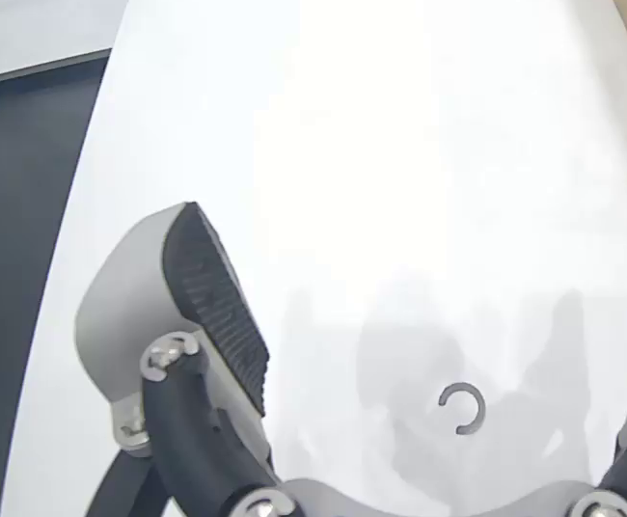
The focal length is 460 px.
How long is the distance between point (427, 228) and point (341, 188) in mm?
49

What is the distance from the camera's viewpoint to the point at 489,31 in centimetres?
23.4

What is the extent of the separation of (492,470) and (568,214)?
10.9cm

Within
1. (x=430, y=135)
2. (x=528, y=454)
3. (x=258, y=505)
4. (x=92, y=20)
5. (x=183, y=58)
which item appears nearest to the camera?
(x=258, y=505)

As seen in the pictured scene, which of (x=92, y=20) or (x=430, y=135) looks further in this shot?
(x=92, y=20)

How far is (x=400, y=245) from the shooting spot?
20.5 cm

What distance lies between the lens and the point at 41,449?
232 millimetres

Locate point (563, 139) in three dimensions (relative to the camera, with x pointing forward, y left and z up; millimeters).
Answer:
(197, -117, 56)

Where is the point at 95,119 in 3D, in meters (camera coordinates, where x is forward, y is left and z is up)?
(0.307, 0.129, 0.084)

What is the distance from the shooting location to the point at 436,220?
0.205 meters

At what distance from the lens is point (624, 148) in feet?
0.604

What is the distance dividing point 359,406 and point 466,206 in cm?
9.7

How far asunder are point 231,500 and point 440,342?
12.3 cm

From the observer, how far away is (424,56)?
0.243 metres

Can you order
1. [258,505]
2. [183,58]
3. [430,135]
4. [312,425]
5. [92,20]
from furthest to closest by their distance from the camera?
1. [92,20]
2. [183,58]
3. [430,135]
4. [312,425]
5. [258,505]

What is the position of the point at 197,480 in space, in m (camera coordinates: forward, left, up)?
(0.075, 0.017, -0.032)

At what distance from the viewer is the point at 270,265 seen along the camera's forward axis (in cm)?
22.3

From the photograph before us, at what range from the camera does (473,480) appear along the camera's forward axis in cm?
16.0

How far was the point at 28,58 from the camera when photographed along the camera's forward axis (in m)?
1.526

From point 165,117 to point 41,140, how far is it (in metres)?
0.523

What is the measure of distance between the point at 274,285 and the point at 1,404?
48.3 centimetres

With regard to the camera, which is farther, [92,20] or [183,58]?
[92,20]

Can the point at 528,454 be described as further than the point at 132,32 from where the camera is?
No
